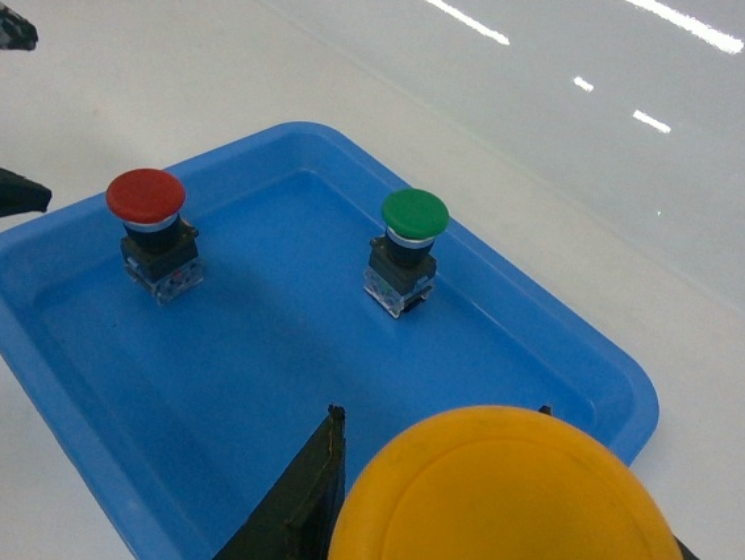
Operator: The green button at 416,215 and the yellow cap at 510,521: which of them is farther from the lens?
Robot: The green button.
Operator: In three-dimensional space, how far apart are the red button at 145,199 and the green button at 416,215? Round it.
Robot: 6 inches.
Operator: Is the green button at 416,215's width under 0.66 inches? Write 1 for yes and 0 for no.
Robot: 0
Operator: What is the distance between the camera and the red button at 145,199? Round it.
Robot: 11 inches.
